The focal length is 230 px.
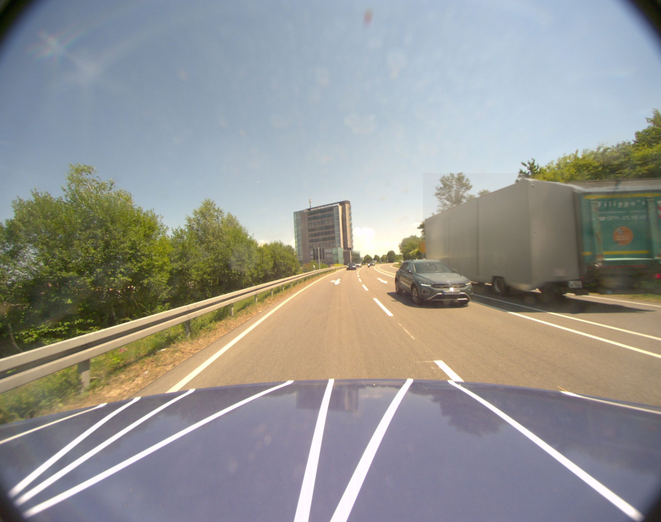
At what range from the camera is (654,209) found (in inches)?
195

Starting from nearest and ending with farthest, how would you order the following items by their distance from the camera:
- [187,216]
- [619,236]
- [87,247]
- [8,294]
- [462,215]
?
[619,236], [8,294], [87,247], [187,216], [462,215]

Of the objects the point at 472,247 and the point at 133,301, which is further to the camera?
the point at 133,301

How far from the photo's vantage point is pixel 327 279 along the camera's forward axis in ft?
72.1

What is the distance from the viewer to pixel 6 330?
9.89 meters

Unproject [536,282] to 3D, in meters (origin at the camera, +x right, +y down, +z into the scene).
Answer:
(6.57, 0.61, 7.43)

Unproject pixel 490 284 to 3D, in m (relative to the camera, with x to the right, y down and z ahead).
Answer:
(6.71, 0.89, 9.81)

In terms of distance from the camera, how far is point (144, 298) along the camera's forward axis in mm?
16318

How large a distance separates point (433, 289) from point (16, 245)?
18.1 metres

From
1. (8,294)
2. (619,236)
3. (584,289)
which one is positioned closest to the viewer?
(619,236)

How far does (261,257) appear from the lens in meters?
31.8

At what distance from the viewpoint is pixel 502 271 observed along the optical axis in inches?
349

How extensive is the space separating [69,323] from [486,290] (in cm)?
2114

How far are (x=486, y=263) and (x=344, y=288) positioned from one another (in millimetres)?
7677

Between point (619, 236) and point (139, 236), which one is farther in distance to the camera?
point (139, 236)

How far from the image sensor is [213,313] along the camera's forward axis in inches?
225

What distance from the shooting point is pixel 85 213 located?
12188mm

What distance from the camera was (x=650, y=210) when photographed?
16.4 feet

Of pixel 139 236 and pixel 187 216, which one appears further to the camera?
pixel 187 216

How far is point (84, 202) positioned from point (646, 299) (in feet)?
73.1

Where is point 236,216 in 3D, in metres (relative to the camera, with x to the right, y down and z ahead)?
(-13.04, -6.50, 31.88)

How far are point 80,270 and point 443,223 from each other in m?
31.7

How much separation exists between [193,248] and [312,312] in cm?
1621
